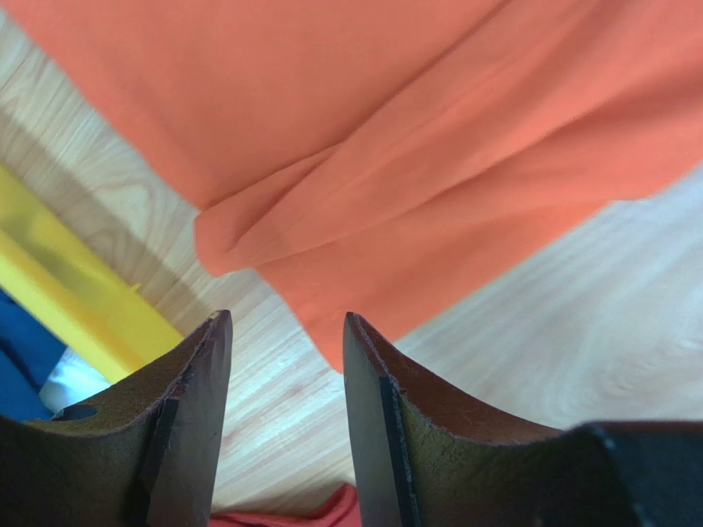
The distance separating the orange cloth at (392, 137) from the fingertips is 98 millimetres.
